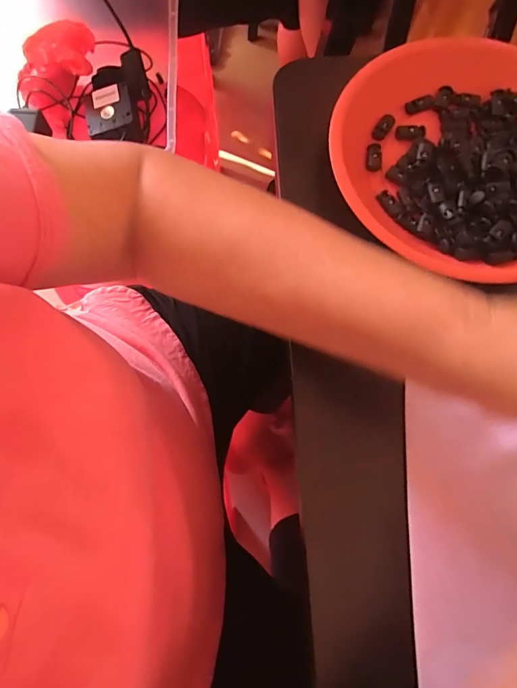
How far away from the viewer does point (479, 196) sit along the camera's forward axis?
0.973 ft

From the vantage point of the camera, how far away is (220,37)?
3.822 ft

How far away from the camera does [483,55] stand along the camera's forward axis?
321mm

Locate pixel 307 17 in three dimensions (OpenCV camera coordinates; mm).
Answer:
(83, -617, 735)

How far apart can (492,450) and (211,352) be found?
28.3 centimetres

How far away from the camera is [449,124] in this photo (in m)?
0.322

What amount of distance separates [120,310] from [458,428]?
0.330m

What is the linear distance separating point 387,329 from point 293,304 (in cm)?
4.6

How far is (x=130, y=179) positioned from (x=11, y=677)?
23.7cm

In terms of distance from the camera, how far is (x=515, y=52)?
0.319 meters

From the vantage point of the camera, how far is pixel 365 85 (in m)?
0.311

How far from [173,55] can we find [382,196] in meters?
0.368

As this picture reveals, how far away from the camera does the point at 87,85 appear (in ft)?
2.031

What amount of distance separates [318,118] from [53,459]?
34.5cm

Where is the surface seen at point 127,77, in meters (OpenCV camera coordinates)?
(-0.217, -0.439, 0.611)

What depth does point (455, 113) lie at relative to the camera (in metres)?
0.327

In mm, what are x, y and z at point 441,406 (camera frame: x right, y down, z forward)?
(111, 35, 284)

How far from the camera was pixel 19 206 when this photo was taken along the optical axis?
0.169 m
